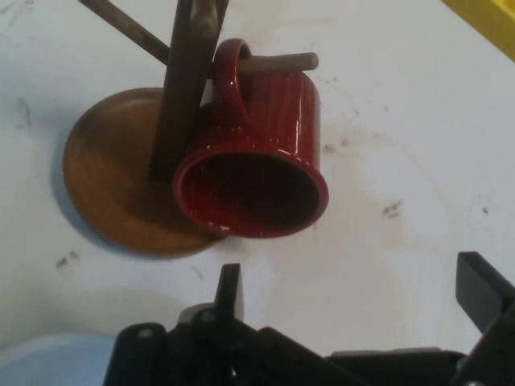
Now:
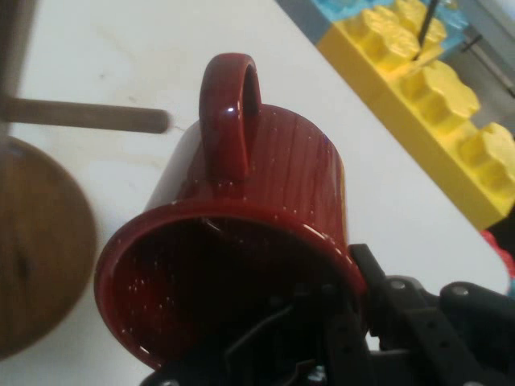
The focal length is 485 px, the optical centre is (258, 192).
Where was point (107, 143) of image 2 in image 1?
hidden
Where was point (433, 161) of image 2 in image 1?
out of view
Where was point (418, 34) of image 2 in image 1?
out of view
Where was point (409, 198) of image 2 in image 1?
out of view
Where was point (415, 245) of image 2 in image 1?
out of view
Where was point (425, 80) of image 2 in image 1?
out of view
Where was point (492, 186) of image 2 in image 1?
out of view
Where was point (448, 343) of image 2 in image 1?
on the gripper
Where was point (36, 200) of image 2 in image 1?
hidden
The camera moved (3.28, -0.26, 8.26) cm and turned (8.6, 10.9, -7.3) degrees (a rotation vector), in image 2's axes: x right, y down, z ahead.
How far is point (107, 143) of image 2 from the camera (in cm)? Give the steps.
Match in image 1: hidden, so can't triangulate
Depth ≈ 38.3 cm
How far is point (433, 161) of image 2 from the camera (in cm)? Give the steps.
Match in image 1: out of view, so can't triangulate
Depth ≈ 114.7 cm
